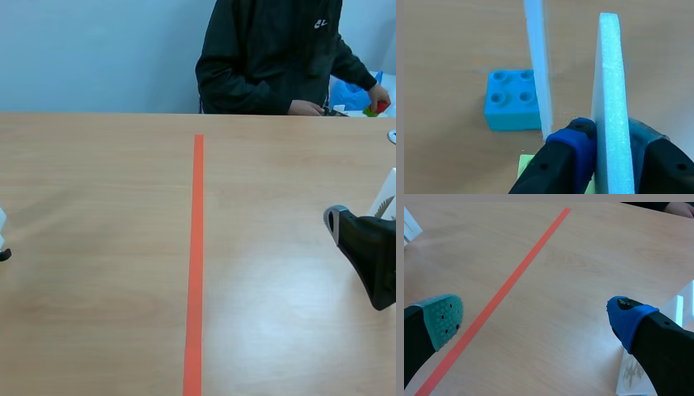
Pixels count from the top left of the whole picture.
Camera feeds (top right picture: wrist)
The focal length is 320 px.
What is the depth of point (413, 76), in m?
0.213
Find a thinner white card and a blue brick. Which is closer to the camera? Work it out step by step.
Thinner white card: at (531, 7), depth ~ 9.7 cm
Blue brick: at (512, 100), depth ~ 17.6 cm
Comparison: 9.7 < 17.6
Answer: thinner white card
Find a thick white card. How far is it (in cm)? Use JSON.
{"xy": [612, 128], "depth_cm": 9.5}
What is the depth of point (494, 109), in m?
0.174
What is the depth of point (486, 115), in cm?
17.5
